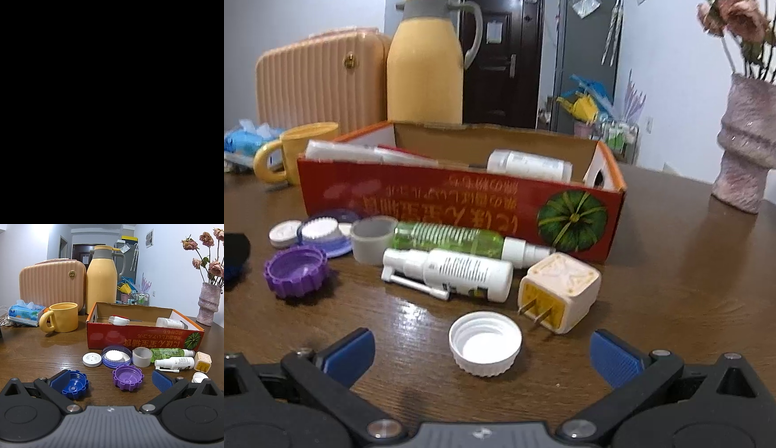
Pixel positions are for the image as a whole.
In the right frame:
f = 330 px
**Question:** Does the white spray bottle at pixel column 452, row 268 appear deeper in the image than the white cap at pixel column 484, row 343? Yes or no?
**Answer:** Yes.

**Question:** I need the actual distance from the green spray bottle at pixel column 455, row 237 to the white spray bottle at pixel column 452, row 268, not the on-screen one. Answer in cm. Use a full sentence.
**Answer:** The real-world distance between the green spray bottle at pixel column 455, row 237 and the white spray bottle at pixel column 452, row 268 is approximately 3.4 centimetres.

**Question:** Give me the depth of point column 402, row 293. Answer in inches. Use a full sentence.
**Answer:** The range from the camera to point column 402, row 293 is 9.1 inches.

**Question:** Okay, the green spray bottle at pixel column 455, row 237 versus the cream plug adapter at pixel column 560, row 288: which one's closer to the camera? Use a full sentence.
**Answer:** When the green spray bottle at pixel column 455, row 237 and the cream plug adapter at pixel column 560, row 288 are compared by distance to the camera, the closer is the cream plug adapter.

